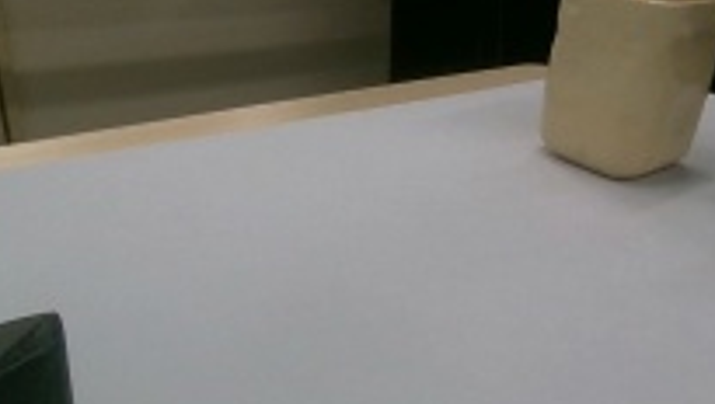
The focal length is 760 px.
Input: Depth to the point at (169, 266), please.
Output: Estimated at 0.354 metres.
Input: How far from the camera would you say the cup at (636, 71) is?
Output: Close to 0.455 metres.
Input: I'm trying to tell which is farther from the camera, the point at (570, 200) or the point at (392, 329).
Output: It would be the point at (570, 200).
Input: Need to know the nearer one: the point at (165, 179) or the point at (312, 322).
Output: It's the point at (312, 322).
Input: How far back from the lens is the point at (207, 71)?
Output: Estimated at 1.717 metres.
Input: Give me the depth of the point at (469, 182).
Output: The point at (469, 182) sits about 0.469 metres away.
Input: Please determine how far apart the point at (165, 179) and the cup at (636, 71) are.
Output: Roughly 0.283 metres.
